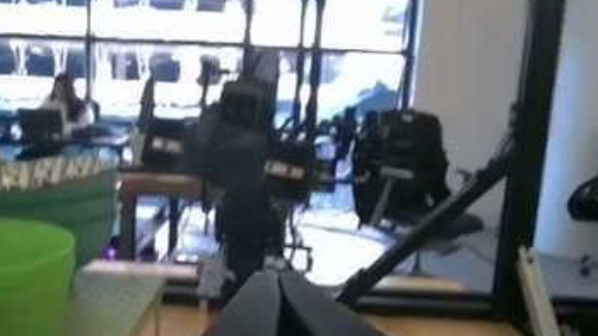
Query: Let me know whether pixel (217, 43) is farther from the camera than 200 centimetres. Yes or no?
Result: Yes
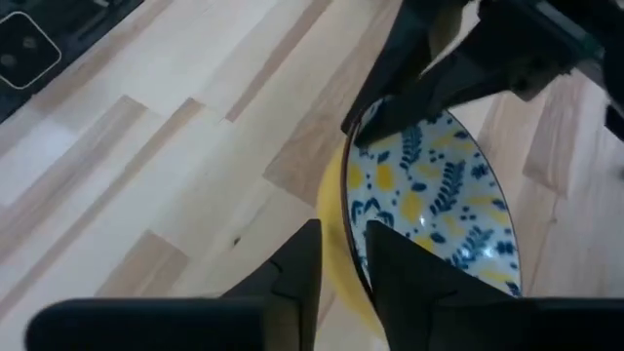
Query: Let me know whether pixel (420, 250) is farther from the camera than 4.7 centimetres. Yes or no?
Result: Yes
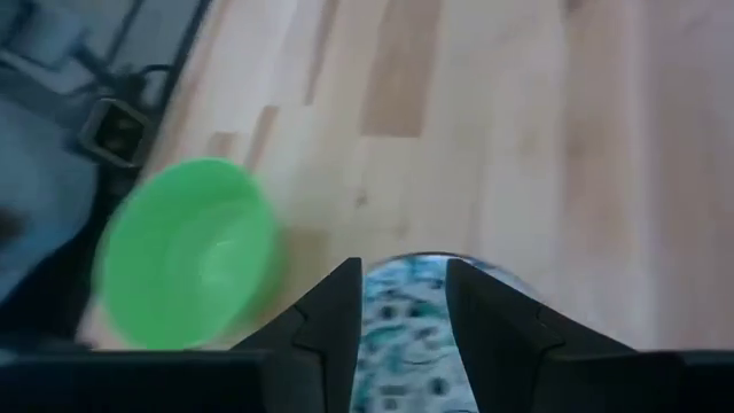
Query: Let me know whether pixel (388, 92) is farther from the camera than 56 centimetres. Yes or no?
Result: No
